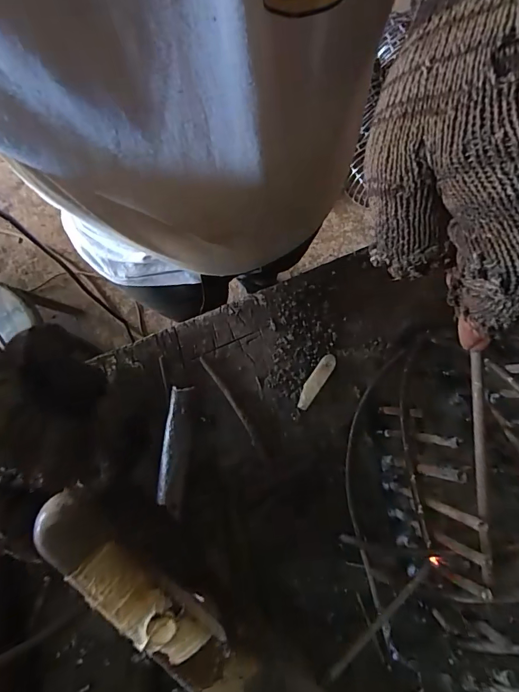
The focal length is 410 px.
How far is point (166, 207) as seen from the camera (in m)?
0.263

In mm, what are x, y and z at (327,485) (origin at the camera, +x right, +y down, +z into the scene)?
(51, 103, 321)

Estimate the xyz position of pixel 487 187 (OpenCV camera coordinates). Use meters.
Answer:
(0.074, -0.052, 0.131)

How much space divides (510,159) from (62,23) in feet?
0.572

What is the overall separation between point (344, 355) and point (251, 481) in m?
0.122

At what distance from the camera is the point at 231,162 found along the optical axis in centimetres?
23.9

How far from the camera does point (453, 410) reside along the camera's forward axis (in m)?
0.331

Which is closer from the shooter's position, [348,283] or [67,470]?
[67,470]

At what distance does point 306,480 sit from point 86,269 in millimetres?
1171

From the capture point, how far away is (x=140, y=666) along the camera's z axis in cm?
29.0

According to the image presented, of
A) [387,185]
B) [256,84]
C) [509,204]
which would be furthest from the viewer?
[256,84]

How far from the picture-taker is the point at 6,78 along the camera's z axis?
17.3cm

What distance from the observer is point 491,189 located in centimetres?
13.0

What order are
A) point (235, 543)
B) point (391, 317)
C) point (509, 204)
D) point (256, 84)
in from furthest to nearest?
point (391, 317)
point (235, 543)
point (256, 84)
point (509, 204)

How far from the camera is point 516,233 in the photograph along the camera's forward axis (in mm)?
131

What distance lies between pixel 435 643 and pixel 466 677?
7.9 centimetres

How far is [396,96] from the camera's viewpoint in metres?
0.150

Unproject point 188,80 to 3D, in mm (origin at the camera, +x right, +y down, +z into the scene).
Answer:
(-35, -131, 193)

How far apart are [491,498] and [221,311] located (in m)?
0.256

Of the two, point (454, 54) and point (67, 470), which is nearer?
point (454, 54)

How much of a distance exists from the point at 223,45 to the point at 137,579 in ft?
0.748

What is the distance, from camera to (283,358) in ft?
1.111
